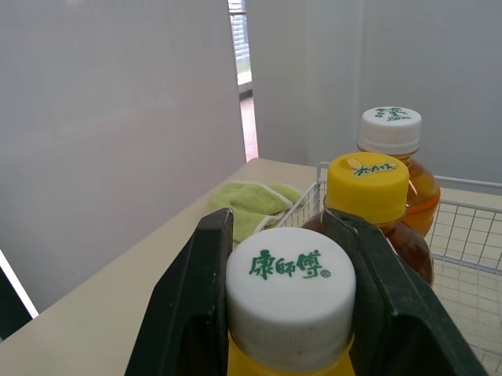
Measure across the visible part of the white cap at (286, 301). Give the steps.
True size ≈ 2.7 cm
Edges: (227, 301), (354, 301)
Size in the image = 354 − 227 = 127 px
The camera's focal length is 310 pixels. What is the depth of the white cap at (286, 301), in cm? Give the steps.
Depth = focal length × true size / size in the image = 310 × 2.7 / 127 = 6.6 cm
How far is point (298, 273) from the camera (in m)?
0.07
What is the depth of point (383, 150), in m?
0.16
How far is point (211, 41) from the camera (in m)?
0.79
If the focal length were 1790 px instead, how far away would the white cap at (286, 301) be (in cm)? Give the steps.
Depth = focal length × true size / size in the image = 1790 × 2.7 / 127 = 38.1 cm
